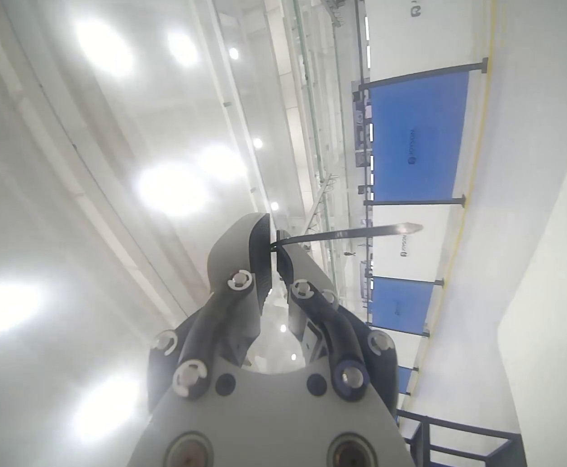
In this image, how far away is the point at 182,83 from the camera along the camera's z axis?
3.68 m

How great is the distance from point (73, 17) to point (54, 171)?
7.868ft

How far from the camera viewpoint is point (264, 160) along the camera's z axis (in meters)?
5.08

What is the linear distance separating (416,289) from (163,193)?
203.73 inches

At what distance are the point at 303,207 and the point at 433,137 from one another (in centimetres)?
373.9

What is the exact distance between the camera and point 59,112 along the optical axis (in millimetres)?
3044

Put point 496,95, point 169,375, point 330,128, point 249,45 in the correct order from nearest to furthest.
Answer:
point 169,375 → point 496,95 → point 249,45 → point 330,128

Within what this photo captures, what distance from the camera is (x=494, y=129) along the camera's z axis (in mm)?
1926

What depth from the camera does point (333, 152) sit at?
5579 millimetres

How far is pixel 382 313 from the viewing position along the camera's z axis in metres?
4.27

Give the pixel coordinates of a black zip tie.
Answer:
(356, 232)

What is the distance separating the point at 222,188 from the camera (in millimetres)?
4673

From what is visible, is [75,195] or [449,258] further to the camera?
[75,195]

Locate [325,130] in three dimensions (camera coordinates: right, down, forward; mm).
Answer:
(1013, -2500, 5244)

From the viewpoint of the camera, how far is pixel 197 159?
4292 millimetres

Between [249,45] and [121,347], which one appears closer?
[121,347]

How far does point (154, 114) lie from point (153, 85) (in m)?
0.47

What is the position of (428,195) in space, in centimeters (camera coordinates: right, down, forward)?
(193.0, -50.8, 289.2)
